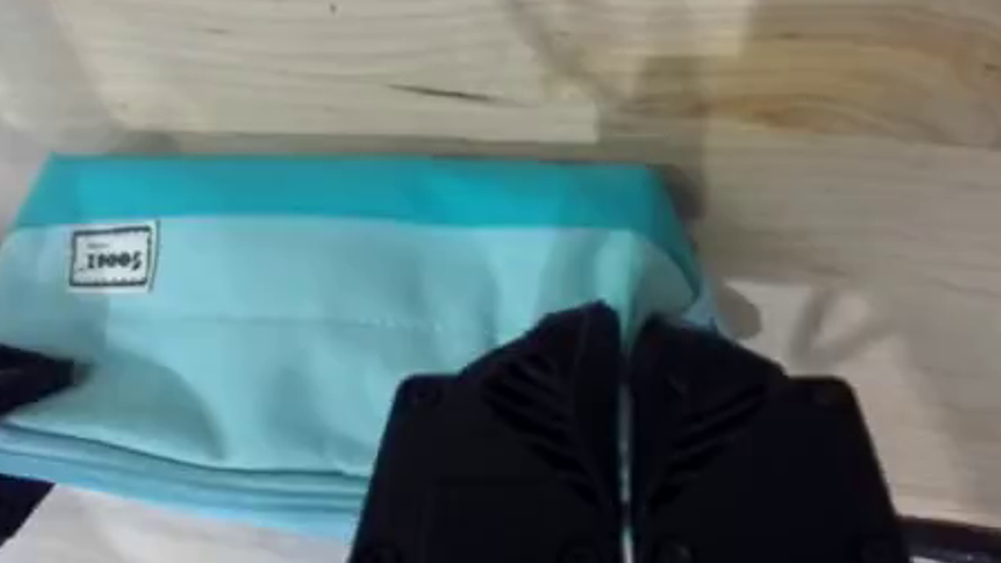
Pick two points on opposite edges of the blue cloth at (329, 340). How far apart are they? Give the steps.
True span ≈ 10.6 cm
Edges: (323, 532), (336, 159)
Span in the image = √((336 − 323)² + (532 − 159)²) = 373 px
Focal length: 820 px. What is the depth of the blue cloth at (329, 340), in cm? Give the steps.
Depth = focal length × true span ÷ span in the image = 820 × 10.6 ÷ 373 = 23.3 cm
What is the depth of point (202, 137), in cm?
26.5
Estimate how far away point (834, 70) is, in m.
0.214
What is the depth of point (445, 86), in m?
0.238
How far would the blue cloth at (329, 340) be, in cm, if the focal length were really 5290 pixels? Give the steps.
Depth = focal length × true span ÷ span in the image = 5290 × 10.6 ÷ 373 = 150.3 cm
